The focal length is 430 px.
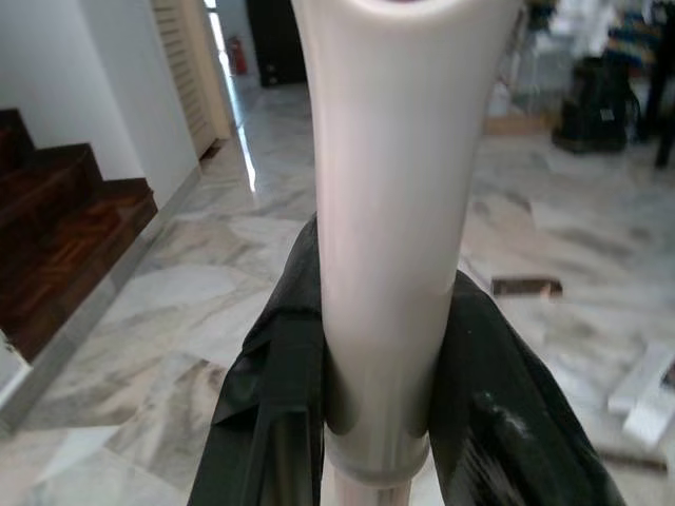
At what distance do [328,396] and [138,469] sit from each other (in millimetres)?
1059

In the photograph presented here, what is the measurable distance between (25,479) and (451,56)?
1.236m

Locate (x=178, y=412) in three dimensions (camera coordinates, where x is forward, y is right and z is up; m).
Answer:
(1.043, -0.397, -0.389)

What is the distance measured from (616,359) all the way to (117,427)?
1.205m

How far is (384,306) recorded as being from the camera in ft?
0.198

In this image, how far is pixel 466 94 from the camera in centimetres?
6.6

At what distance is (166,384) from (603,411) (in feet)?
3.417

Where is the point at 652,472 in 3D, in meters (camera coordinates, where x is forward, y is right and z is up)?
(0.816, 0.586, -0.416)

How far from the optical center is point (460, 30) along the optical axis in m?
0.061

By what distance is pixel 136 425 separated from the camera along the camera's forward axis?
40.28 inches

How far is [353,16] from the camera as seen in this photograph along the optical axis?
60 mm

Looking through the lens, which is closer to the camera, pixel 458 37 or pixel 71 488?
pixel 458 37

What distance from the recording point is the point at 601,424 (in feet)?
2.960

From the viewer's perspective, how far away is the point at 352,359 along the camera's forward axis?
66mm

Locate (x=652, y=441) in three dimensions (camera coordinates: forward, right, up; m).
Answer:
(0.831, 0.598, -0.363)

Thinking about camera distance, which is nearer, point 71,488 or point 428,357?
point 428,357

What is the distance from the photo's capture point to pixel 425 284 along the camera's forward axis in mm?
61

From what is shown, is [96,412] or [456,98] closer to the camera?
[456,98]

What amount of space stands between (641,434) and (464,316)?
3.311ft

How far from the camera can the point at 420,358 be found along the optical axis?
0.068 metres
